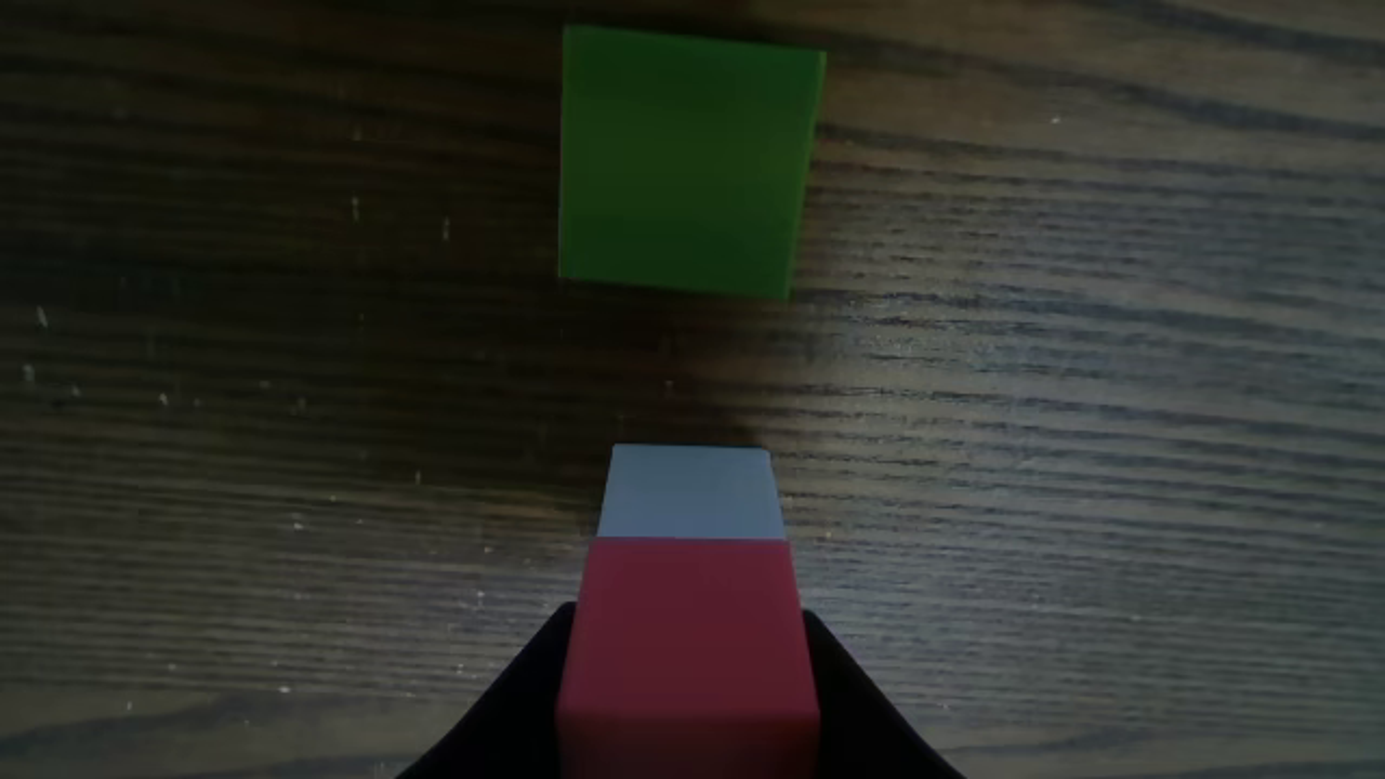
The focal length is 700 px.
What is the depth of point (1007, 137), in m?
0.097
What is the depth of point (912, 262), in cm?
10.4
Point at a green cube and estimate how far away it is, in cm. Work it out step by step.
Pixel: (689, 109)
Edges: (564, 150), (805, 175)
Apparent span = √((805 − 564)² + (175 − 150)²) = 242 px
True span ≈ 2.5 cm
Depth = focal length × true span ÷ apparent span = 700 × 2.5 ÷ 242 = 7.2 cm
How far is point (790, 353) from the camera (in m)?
0.110
